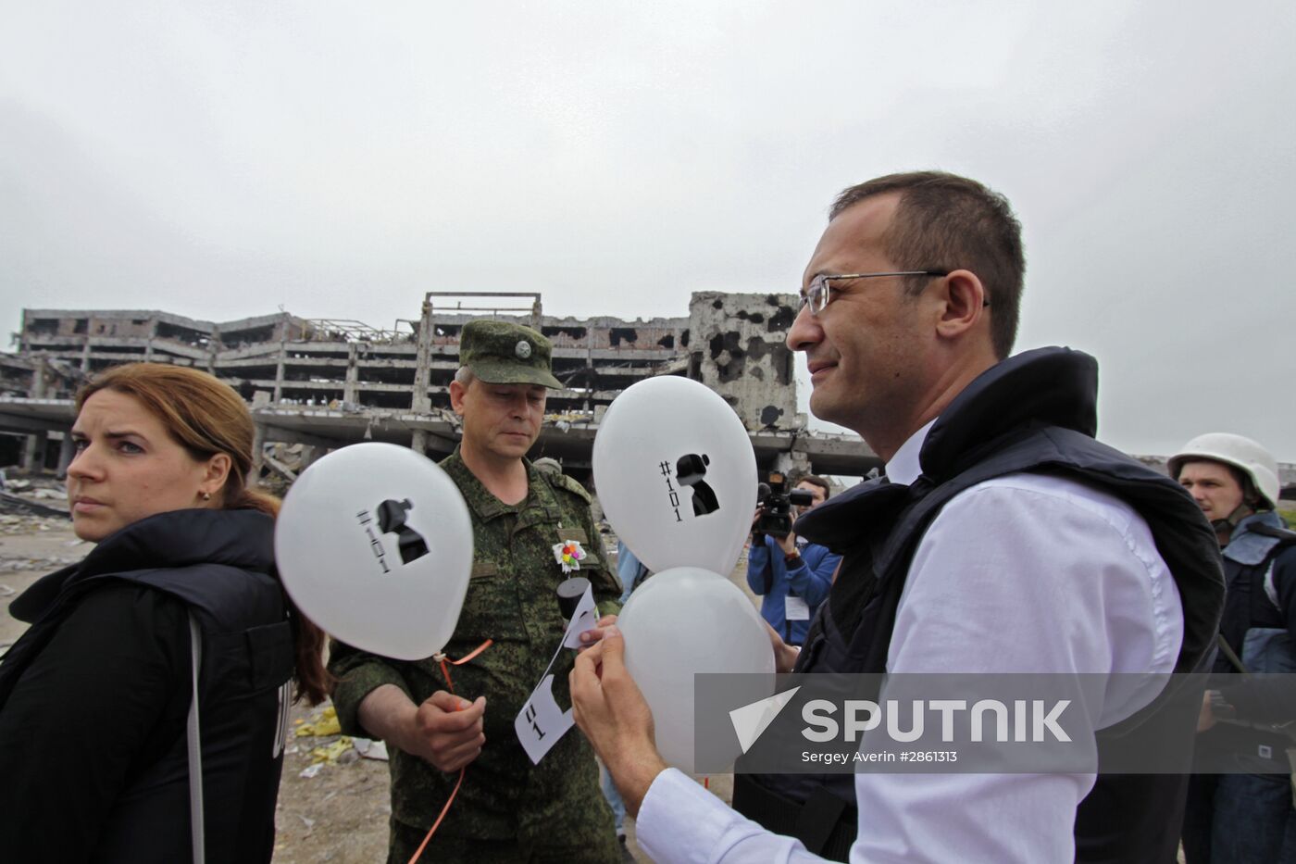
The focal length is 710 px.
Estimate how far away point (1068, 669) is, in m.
0.55
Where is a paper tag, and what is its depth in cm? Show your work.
Pixel: (542, 699)
Edge pixels: (531, 763), (590, 589)
Apparent size = √((590 − 531)² + (763 − 589)²) = 184 px
Real size ≈ 26.3 cm
Distance = focal length × real size / apparent size = 710 × 26.3 / 184 = 101.5 cm
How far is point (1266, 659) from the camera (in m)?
1.40
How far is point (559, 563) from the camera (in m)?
1.32
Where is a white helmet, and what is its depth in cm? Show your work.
Pixel: (1234, 458)
Edge pixels: (1185, 444), (1277, 476)
Apparent size = √((1277 − 1185)² + (476 − 444)²) = 97 px
Real size ≈ 22.0 cm
Distance = focal length × real size / apparent size = 710 × 22.0 / 97 = 161.0 cm
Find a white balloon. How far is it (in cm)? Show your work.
Pixel: (376, 549)
Edge pixels: (332, 453), (428, 656)
Apparent size = √((428 − 332)² + (656 − 453)²) = 225 px
Real size ≈ 31.6 cm
Distance = focal length × real size / apparent size = 710 × 31.6 / 225 = 99.7 cm
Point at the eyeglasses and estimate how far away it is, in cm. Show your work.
Pixel: (822, 285)
Edge pixels: (801, 294), (946, 270)
Apparent size = √((946 − 801)² + (294 − 270)²) = 147 px
Real size ≈ 16.9 cm
Distance = focal length × real size / apparent size = 710 × 16.9 / 147 = 81.6 cm
